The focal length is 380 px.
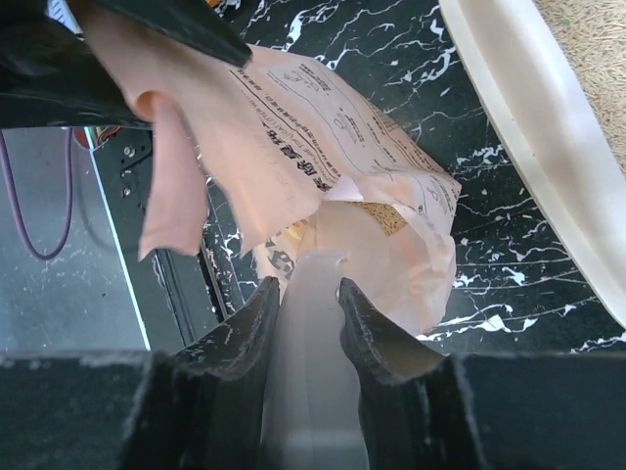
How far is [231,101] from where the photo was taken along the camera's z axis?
157 mm

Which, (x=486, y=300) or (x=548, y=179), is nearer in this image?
(x=548, y=179)

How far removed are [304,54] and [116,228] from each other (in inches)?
13.51

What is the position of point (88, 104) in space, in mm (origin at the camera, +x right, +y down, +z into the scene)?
(-84, -50, 140)

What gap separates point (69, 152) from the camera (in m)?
0.558

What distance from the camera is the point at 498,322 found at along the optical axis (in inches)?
13.85

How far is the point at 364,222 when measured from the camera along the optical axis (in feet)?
0.643

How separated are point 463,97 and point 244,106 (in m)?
0.268

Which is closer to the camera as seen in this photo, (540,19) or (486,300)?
(540,19)

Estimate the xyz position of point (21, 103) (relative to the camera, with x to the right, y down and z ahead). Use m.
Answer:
(-0.100, -0.046, 0.128)

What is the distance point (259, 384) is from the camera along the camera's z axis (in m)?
0.084

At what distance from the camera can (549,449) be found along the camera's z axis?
0.097 feet

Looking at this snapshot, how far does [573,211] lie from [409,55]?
8.67 inches

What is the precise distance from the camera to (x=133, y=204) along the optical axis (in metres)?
0.516

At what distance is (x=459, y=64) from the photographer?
14.08 inches

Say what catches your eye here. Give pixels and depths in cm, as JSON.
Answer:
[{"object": "scoop", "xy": [308, 382], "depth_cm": 10.4}]

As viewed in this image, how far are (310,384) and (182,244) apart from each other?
0.059 m

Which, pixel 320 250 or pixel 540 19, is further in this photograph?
pixel 540 19
